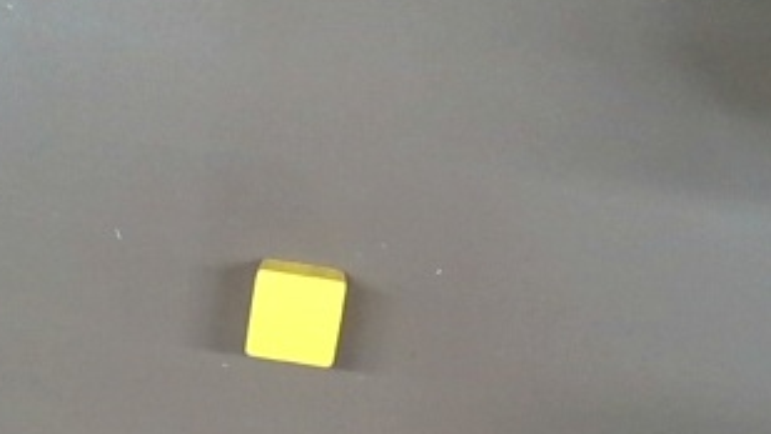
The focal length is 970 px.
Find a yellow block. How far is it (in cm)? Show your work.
Location: (295, 315)
Edge pixels: (289, 360), (303, 266)
Span in the image = √((303 − 289)² + (360 − 266)²) = 95 px
Actual span ≈ 5.2 cm
Depth = focal length × actual span ÷ span in the image = 970 × 5.2 ÷ 95 = 53.1 cm
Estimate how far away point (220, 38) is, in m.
0.545
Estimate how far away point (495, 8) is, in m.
0.536
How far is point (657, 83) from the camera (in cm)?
54.2
